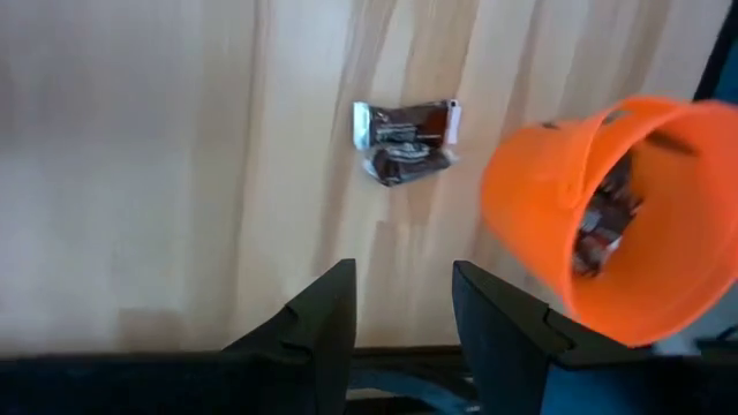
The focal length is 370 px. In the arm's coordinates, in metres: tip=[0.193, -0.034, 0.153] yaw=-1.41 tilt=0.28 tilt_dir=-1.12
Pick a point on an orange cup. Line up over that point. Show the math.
Orange cup: at (529, 182)
Spot straight below the gripper: (325, 178)
Offset right in the picture ≈ 0.121 m
Offset up in the picture ≈ 0.002 m
Picture right, in the arm's axes = (cos(yaw), sin(yaw)) = (cos(-1.41), sin(-1.41)) = (0.160, -0.987)
Picture up, in the arm's axes = (-sin(yaw), cos(yaw)) = (0.987, 0.160)
Move = offset right × picture right + offset up × picture up = 0.121 × (0.160, -0.987) + 0.002 × (0.987, 0.160) = (0.021, -0.119) m
Target = tip + move = (0.193, -0.034) + (0.021, -0.119) = (0.214, -0.153) m
Length of the move = √(0.021² + (-0.119)²) = 0.121 m
Lined up to begin with (within 0.02 m)? 0.121 ≥ 0.02, so no
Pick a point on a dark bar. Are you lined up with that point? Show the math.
Dark bar: at (404, 142)
Spot straight below the gripper: (325, 178)
Offset right in the picture ≈ 0.053 m
Offset up in the picture ≈ 0.024 m
Picture right, in the arm's axes = (cos(yaw), sin(yaw)) = (cos(-1.41), sin(-1.41)) = (0.160, -0.987)
Picture up, in the arm's axes = (-sin(yaw), cos(yaw)) = (0.987, 0.160)
Move = offset right × picture right + offset up × picture up = 0.053 × (0.160, -0.987) + 0.024 × (0.987, 0.160) = (0.032, -0.048) m
Target = tip + move = (0.193, -0.034) + (0.032, -0.048) = (0.225, -0.082) m
Length of the move = √(0.032² + (-0.048)²) = 0.058 m
Lined up (within 0.02 m)? 0.058 ≥ 0.02, so no
